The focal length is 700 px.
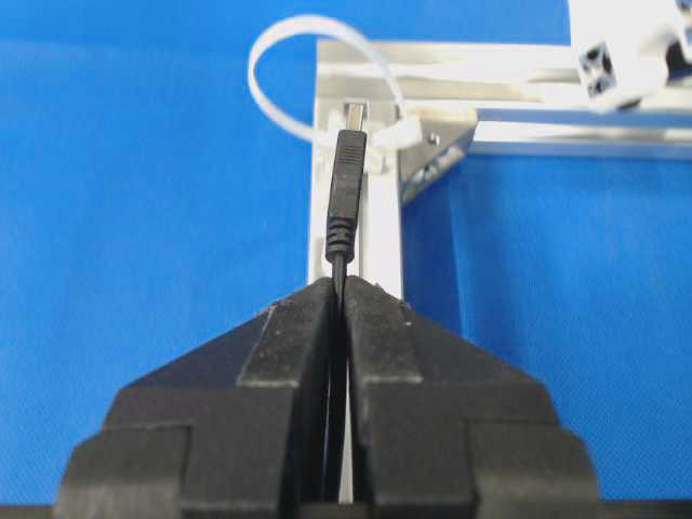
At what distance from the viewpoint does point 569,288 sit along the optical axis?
0.232 meters

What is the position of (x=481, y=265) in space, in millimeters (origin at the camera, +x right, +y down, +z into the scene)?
(47, -1, 236)

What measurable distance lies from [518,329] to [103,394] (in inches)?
5.16

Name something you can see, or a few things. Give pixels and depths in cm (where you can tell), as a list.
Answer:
- triangular silver bracket (437, 158): 23.2 cm
- wire (343, 199)

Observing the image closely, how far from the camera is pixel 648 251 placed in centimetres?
24.0

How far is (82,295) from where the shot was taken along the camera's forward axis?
22.9 centimetres

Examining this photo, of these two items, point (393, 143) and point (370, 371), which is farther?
point (393, 143)

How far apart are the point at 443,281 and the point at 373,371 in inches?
5.85

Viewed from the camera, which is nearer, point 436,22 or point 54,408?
point 54,408

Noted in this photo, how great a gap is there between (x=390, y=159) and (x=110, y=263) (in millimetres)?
99

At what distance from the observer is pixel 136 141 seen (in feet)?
0.840

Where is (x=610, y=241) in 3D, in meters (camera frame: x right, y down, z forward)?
(0.092, -0.010, 0.241)

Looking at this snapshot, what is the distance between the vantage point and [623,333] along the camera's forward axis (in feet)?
0.738

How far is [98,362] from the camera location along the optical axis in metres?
0.219

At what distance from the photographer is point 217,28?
283 mm

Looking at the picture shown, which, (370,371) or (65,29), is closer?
(370,371)

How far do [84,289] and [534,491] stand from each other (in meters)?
0.194

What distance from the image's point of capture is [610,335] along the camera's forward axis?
22.5 centimetres
